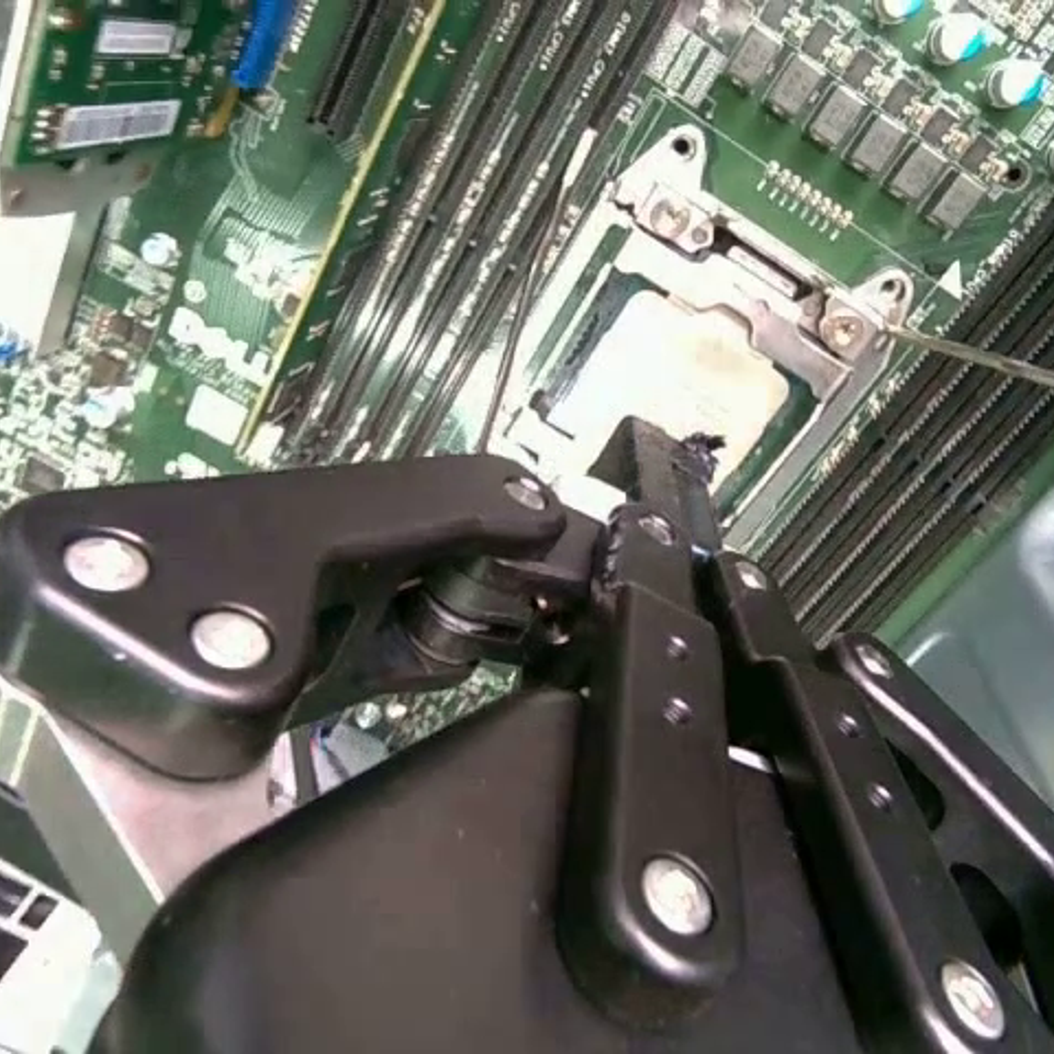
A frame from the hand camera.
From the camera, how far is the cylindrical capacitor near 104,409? 22.2 centimeters
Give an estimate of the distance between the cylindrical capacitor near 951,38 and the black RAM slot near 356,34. 11.6 centimeters
